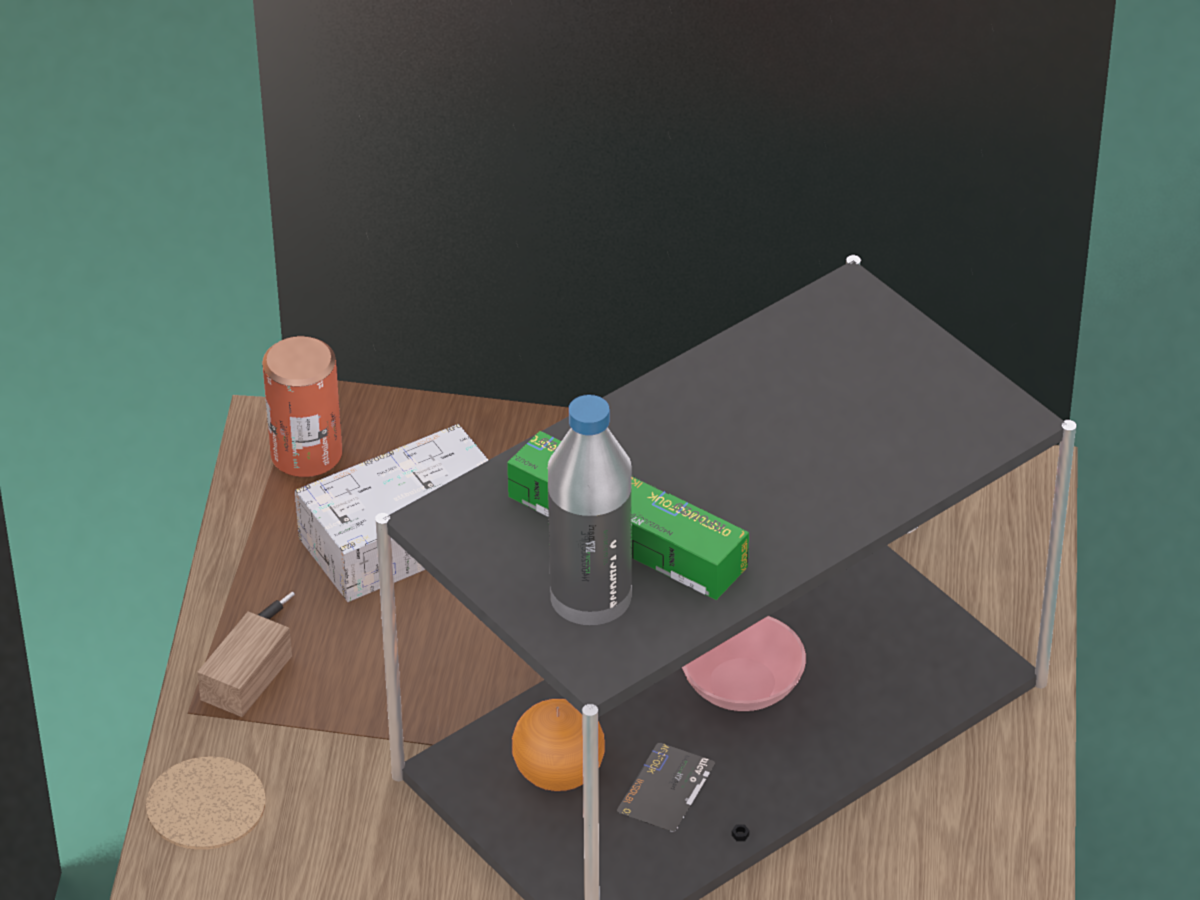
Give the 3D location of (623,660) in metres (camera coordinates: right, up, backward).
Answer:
(0.018, -0.161, -2.895)

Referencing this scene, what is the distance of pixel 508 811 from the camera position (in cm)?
317.4

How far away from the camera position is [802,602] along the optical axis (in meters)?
3.348

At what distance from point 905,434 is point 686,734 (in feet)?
1.143

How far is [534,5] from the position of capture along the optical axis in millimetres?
3579

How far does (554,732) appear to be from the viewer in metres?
3.145

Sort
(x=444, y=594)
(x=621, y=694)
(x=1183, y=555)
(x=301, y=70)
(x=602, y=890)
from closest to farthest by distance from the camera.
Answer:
(x=621, y=694), (x=602, y=890), (x=444, y=594), (x=301, y=70), (x=1183, y=555)

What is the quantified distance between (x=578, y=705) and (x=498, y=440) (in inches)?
26.86

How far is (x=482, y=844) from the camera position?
3.148m

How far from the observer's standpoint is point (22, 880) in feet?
12.825

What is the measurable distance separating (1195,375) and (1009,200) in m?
1.047

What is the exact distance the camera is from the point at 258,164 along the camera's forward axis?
16.318 ft

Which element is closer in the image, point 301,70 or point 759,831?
point 759,831

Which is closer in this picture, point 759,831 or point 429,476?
point 759,831

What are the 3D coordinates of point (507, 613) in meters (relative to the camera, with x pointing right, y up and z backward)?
(-0.072, -0.127, -2.932)

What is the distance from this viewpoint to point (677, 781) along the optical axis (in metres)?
3.196

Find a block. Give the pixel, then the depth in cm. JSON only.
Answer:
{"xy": [244, 664], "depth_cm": 326.5}

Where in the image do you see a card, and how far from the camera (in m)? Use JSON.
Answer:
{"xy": [666, 787], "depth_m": 3.191}

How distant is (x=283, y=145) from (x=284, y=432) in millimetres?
401
